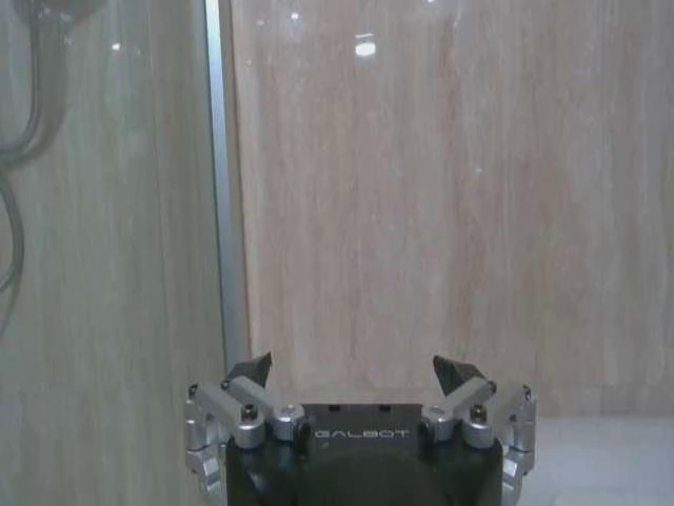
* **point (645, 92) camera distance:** 48.8 cm
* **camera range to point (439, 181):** 52.9 cm
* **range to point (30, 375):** 62.0 cm
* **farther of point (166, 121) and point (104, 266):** point (104, 266)
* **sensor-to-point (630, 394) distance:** 48.7 cm
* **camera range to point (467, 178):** 52.5 cm
